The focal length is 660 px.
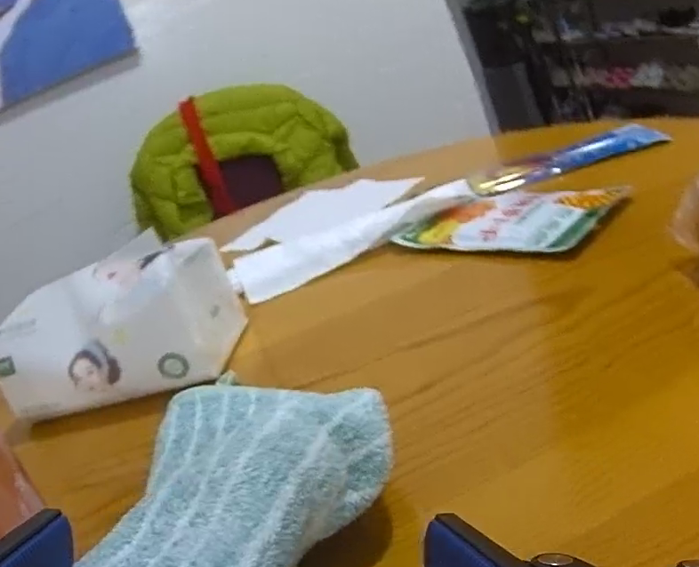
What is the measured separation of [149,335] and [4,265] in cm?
139.4

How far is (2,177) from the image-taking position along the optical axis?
1.487 meters

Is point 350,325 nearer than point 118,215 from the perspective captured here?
Yes

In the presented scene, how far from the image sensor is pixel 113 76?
1.524 metres

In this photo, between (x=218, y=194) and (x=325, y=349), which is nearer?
(x=325, y=349)

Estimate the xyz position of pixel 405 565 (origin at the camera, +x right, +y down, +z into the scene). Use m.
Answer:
(0.021, 0.092, 0.205)

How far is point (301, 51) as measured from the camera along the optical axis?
165.9 cm

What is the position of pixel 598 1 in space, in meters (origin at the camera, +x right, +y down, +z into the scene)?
(1.299, -1.458, 3.016)

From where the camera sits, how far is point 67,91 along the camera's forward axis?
4.904ft

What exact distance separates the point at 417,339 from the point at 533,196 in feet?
0.629

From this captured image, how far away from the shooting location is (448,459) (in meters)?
0.251

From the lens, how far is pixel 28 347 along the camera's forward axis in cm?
38.9

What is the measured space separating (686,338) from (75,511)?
0.304 metres

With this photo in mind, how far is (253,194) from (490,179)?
99.5cm

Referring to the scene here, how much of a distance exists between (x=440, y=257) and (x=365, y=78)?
137.6 centimetres

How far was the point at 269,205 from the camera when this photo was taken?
78.2 cm

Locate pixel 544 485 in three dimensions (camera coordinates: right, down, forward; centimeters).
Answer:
(7.1, 6.9, 22.0)

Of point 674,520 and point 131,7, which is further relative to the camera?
point 131,7

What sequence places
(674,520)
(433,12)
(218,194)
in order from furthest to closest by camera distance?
1. (433,12)
2. (218,194)
3. (674,520)

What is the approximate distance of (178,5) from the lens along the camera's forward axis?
5.039 feet

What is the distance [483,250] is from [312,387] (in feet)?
0.546

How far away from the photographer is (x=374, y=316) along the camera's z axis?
39.8 centimetres

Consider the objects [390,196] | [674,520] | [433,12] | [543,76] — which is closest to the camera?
[674,520]
